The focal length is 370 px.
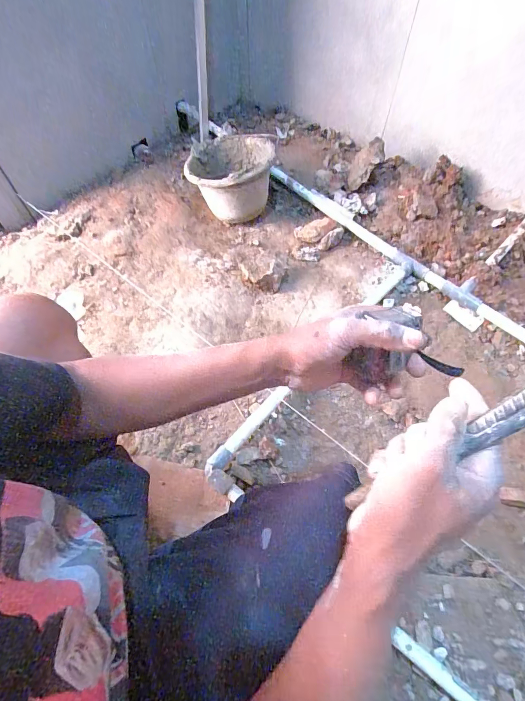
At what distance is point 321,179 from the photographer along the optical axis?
1218 mm

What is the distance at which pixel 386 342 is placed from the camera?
0.29 metres

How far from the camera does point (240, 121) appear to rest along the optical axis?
4.506 ft

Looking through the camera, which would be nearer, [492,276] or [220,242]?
[492,276]

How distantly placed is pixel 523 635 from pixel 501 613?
0.129 feet

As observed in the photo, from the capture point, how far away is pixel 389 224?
1.08 metres

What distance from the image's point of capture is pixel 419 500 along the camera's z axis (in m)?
0.22

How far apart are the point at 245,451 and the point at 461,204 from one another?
0.98m

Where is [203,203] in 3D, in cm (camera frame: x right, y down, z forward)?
(-18.3, -45.2, 113.7)

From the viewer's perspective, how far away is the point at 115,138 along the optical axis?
121.2 cm

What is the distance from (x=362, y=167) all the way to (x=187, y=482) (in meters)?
0.96

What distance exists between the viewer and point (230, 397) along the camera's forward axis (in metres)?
0.38

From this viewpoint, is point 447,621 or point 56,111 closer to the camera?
point 447,621

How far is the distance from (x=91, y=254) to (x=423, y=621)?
3.562 feet

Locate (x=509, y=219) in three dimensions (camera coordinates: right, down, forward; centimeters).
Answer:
(73.4, -38.9, 109.3)

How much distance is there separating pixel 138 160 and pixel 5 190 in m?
0.41

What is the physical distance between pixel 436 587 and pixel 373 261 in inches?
30.48

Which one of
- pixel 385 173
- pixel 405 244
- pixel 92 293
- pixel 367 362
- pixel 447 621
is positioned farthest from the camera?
pixel 385 173

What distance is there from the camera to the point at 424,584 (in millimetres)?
669

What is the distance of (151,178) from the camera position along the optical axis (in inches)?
47.43

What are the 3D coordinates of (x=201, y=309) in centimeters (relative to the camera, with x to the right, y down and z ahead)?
(-15.3, -10.2, 92.1)

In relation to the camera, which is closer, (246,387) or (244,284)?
(246,387)

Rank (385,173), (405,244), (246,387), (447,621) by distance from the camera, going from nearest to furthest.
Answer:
1. (246,387)
2. (447,621)
3. (405,244)
4. (385,173)
